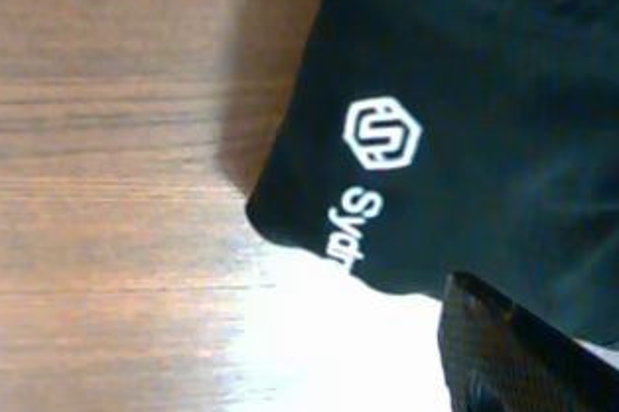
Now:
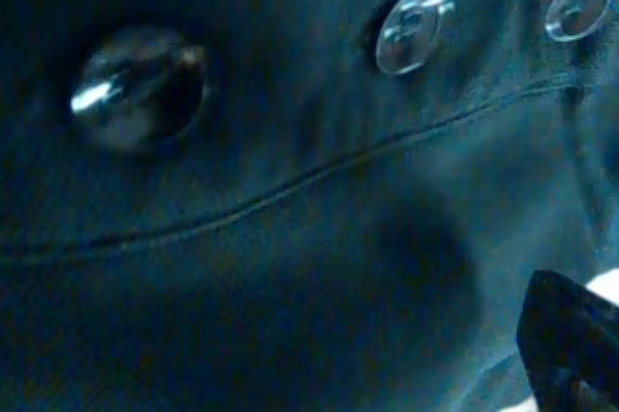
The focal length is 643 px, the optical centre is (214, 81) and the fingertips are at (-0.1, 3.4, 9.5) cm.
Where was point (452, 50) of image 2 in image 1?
[587, 2]
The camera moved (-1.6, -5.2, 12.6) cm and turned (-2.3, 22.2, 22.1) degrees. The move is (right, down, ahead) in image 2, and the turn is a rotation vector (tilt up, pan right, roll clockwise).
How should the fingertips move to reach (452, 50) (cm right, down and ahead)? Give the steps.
In image 1: (587, 2)
Lens distortion: small
Corrected for the turn = (587, 2) rotated by (2.3, -22.2, -22.1) degrees = (257, -89)
Disparity in x = 257 − 452 = -195 px
Pixels from centre = 257 − 214 = 43 px
Depth = (focal length × move right − pixels from centre × move ahead) ÷ disparity = (643 × (-1.6) − 43 × 12.6) ÷ (-195) = (-1028.8 − 541.8) ÷ (-195) = -1570.6 ÷ (-195) = 8.1 cm
Right of the camera = (x − centre x) × depth ÷ focal length = (452 − 214) × 8.1 ÷ 643 = 3.0 cm
Down from the camera = (y − centre y) × depth ÷ focal length = (50 − 81) × 8.1 ÷ 643 = -0.4 cm
Offset = (right, down, depth) − fingertips = (3.0, -0.4, 8.1) − (-0.1, 3.4, 9.5) = (3.1, -3.8, -1.4) cm
Between the fingers? no
